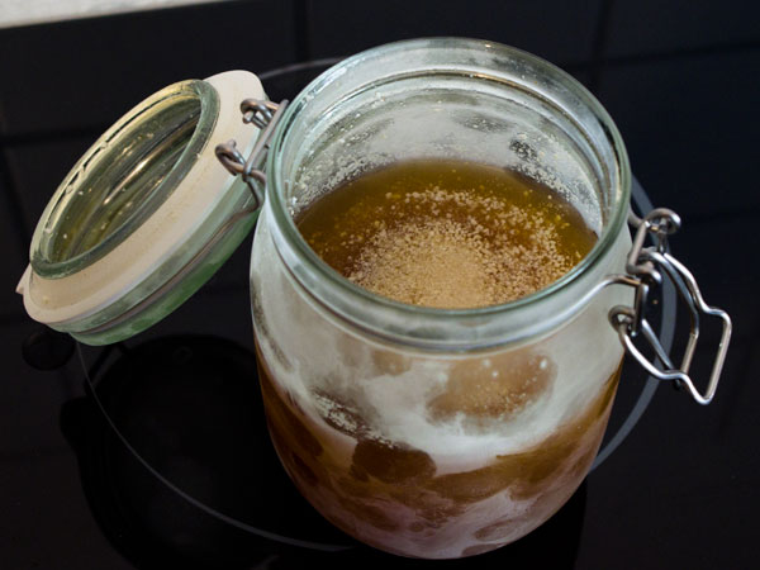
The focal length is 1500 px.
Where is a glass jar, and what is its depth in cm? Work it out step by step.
Pixel: (348, 347)
Edge pixels: (80, 165), (708, 398)
Size in the image = sqrt((708 - 80)^2 + (398 - 165)^2) = 670 px
Physical size ≈ 19.5 cm
Distance = focal length * physical size / size in the image = 1500 * 19.5 / 670 = 43.7 cm
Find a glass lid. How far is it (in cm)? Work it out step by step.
Pixel: (145, 213)
Edge pixels: (58, 329), (248, 74)
Size in the image = sqrt((248 - 58)^2 + (329 - 74)^2) = 318 px
Physical size ≈ 9.9 cm
Distance = focal length * physical size / size in the image = 1500 * 9.9 / 318 = 46.7 cm
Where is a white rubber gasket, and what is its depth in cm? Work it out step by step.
Pixel: (156, 228)
Edge pixels: (55, 324), (265, 96)
Size in the image = sqrt((265 - 55)^2 + (324 - 96)^2) = 310 px
Physical size ≈ 9.3 cm
Distance = focal length * physical size / size in the image = 1500 * 9.3 / 310 = 45.0 cm
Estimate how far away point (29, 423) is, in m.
0.518
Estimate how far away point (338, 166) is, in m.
0.479
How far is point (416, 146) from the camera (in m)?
0.488
